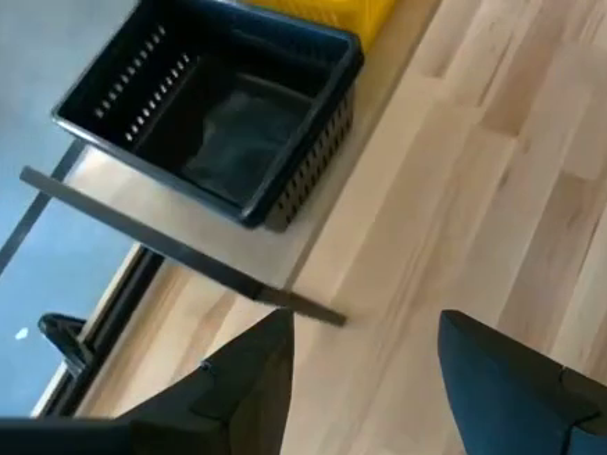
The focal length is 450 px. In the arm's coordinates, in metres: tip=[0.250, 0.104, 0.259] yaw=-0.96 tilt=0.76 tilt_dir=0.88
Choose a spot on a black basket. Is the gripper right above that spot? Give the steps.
Black basket: pixel (220, 118)
Going straight down, the gripper lands at: (434, 399)
Error right in the picture ≈ -0.116 m
Error up in the picture ≈ 0.169 m
Picture right, in the arm's axes = (cos(yaw), sin(yaw)) = (cos(-0.96), sin(-0.96)) = (0.574, -0.819)
Picture up, in the arm's axes = (-sin(yaw), cos(yaw)) = (0.819, 0.574)
Move = error right × picture right + error up × picture up = -0.116 × (0.574, -0.819) + 0.169 × (0.819, 0.574) = (0.072, 0.192) m
New position = tip + move = (0.250, 0.104) + (0.072, 0.192) = (0.322, 0.296) m
Length of the move = √(0.072² + 0.192²) = 0.205 m
Lined up (within 0.02 m)? 0.205 ≥ 0.02, so no
